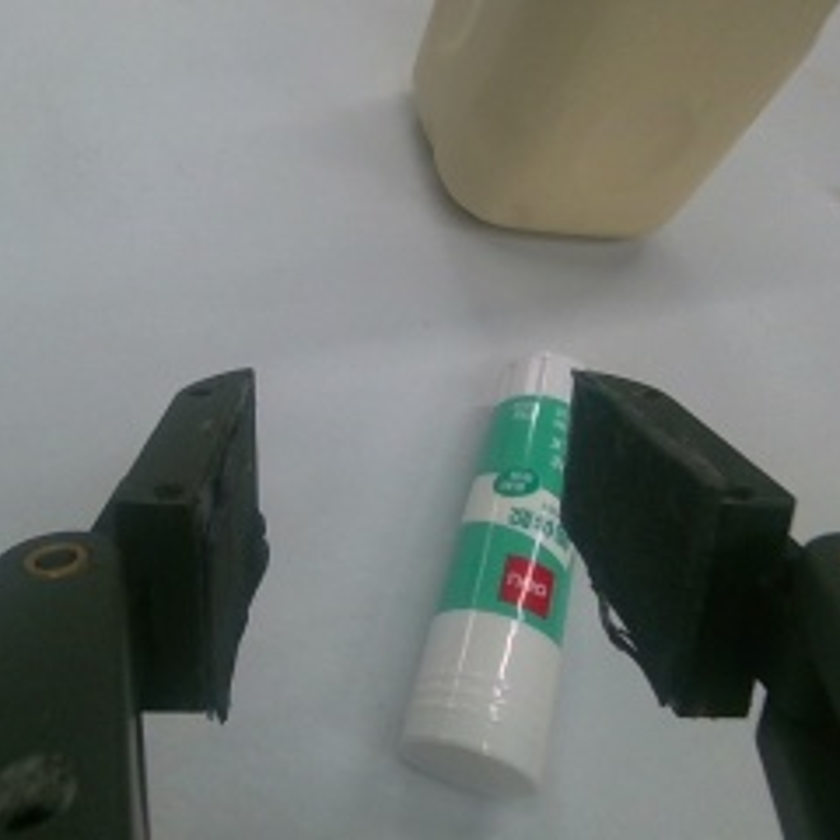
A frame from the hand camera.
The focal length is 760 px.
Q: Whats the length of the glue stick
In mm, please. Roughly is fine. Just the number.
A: 96
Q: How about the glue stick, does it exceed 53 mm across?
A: no
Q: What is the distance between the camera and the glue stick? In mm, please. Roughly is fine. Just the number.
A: 133
